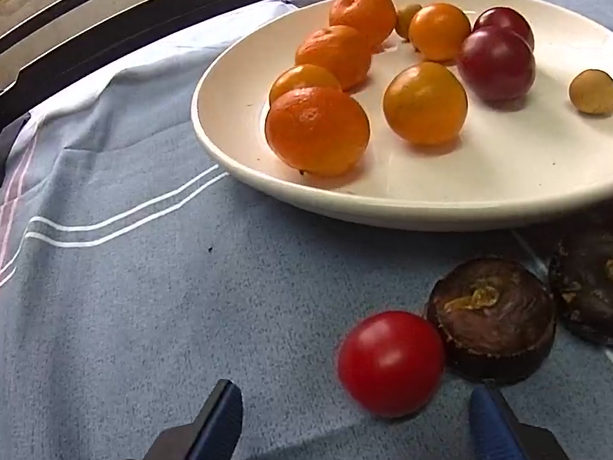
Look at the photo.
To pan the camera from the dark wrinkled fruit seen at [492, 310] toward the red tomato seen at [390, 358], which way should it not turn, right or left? right
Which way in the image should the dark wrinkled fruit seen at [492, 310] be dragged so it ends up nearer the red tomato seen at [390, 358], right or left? left
